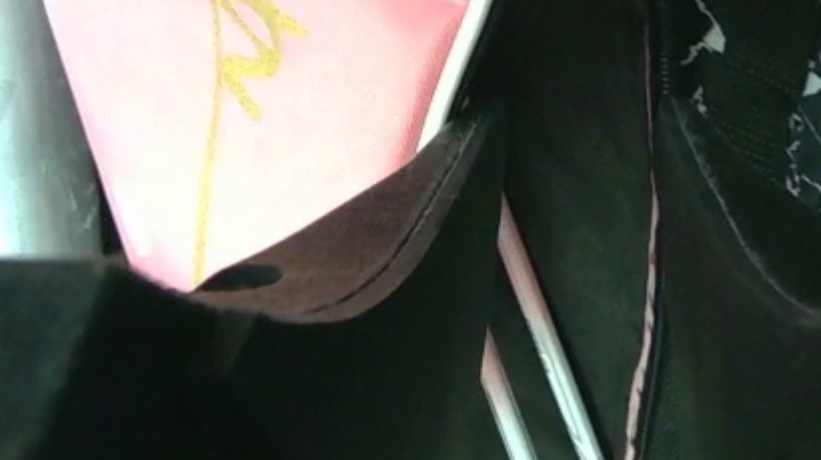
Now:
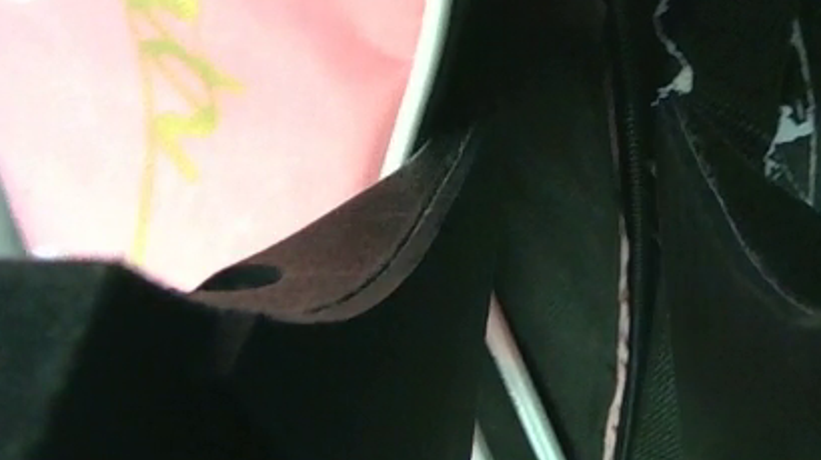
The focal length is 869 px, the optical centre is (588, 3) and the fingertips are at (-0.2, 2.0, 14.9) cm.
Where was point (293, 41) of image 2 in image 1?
out of view
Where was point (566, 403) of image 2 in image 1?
[592, 368]
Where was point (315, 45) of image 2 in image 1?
out of view
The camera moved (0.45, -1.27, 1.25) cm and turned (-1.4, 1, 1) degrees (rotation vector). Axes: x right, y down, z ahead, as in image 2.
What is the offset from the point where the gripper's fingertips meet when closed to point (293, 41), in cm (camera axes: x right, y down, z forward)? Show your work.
In image 1: out of view, so can't triangulate
Depth ~ 13.9 cm
Right of the camera = (x - centre x) * depth / focal length = (293 - 588) * 13.9 / 869 = -4.7 cm
Down from the camera = (y - centre y) * depth / focal length = (41 - 3) * 13.9 / 869 = 0.6 cm
From the fingertips = (right, down, depth) - fingertips = (-4.7, 0.6, 13.9) - (-0.2, 2.0, 14.9) = (-4.5, -1.4, -1.0) cm
Between the fingers? maybe
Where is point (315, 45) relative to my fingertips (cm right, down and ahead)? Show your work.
In image 1: out of view, so can't triangulate
Depth ~ 13.7 cm
Right of the camera = (x - centre x) * depth / focal length = (315 - 588) * 13.7 / 869 = -4.3 cm
Down from the camera = (y - centre y) * depth / focal length = (45 - 3) * 13.7 / 869 = 0.7 cm
From the fingertips = (right, down, depth) - fingertips = (-4.3, 0.7, 13.7) - (-0.2, 2.0, 14.9) = (-4.1, -1.3, -1.2) cm
Between the fingers? maybe
